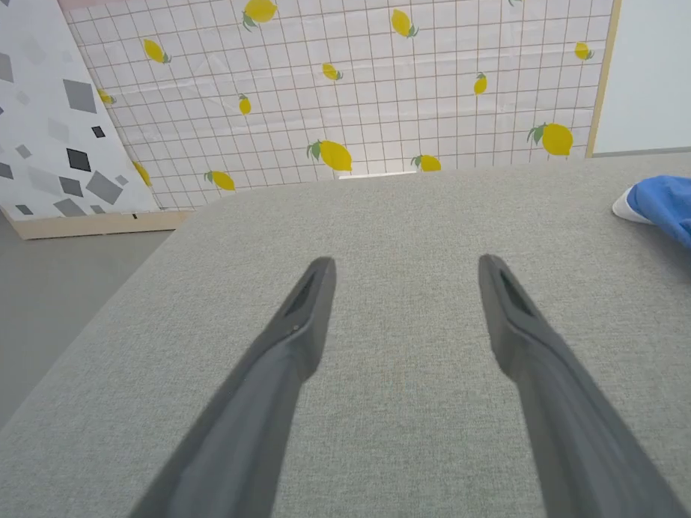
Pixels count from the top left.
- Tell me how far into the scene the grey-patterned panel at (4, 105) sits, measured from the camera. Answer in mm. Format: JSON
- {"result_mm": 1033}
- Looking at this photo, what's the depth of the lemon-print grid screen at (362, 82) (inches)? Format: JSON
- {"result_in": 34.0}
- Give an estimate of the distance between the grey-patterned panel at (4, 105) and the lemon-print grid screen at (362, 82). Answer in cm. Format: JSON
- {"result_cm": 97.1}
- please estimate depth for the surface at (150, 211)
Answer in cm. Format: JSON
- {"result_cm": 119.0}
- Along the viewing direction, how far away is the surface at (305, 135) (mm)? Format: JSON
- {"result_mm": 966}
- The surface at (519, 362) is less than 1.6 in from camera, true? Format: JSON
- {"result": false}
